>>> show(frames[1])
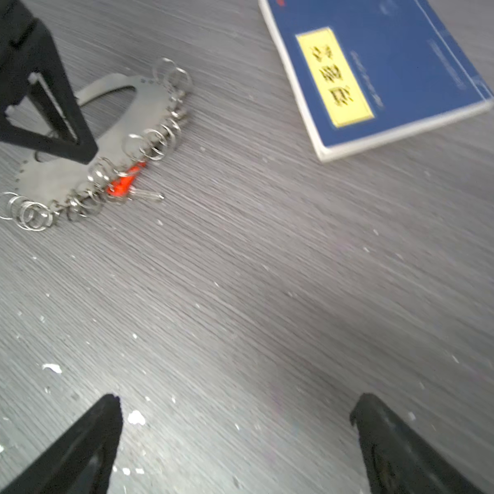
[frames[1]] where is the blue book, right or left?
Right.
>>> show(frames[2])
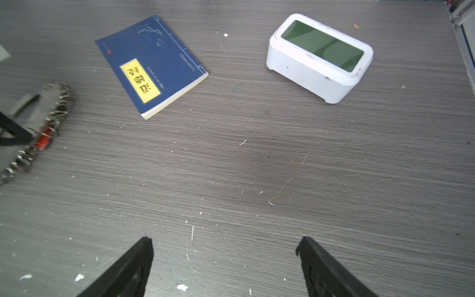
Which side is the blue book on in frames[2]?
Left.
